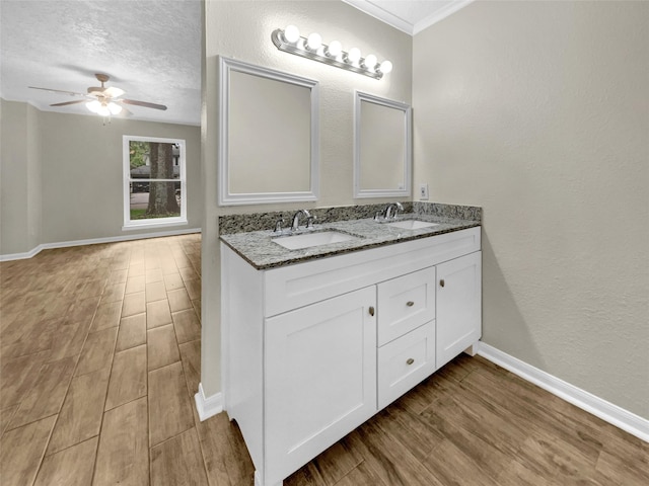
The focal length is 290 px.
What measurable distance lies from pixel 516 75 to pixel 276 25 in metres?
1.38

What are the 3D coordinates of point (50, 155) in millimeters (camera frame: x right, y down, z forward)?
(-4512, -1443, 4758)

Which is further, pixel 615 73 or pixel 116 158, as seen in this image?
pixel 116 158

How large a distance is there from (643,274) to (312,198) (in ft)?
5.36

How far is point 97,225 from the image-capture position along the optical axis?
526cm

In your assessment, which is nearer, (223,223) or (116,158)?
(223,223)

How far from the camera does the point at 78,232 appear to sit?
511 centimetres

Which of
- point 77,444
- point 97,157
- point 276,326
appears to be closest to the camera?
point 276,326

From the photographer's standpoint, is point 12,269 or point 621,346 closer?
point 621,346

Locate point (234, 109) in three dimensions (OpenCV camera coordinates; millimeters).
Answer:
(-455, -676, 1466)

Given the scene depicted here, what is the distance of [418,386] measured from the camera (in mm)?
1668

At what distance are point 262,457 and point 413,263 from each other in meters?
1.04

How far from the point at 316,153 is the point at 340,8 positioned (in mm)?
957

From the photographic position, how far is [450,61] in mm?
1994

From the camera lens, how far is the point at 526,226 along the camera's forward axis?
5.51ft

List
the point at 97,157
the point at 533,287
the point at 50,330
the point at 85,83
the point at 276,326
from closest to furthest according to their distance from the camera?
the point at 276,326 < the point at 533,287 < the point at 50,330 < the point at 85,83 < the point at 97,157

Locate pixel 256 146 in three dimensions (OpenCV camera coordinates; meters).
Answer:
(-0.37, -0.53, 1.57)

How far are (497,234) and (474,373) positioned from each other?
0.88m

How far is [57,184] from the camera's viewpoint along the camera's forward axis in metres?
4.87

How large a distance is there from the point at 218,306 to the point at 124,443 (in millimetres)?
698

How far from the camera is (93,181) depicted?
5133mm

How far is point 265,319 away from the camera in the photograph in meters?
0.99

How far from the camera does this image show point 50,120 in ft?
15.4
